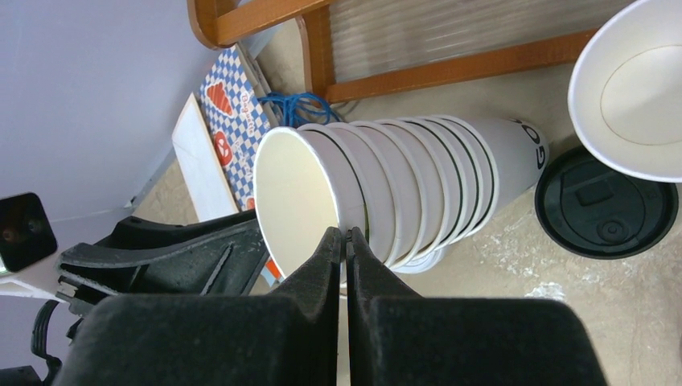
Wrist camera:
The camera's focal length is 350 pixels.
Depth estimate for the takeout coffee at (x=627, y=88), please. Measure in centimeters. 22.6
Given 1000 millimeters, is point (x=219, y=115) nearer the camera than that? Yes
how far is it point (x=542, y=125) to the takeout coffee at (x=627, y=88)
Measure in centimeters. 7.6
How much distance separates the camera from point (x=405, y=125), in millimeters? 197
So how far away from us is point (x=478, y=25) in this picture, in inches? 12.4
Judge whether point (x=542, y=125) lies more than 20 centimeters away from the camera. Yes
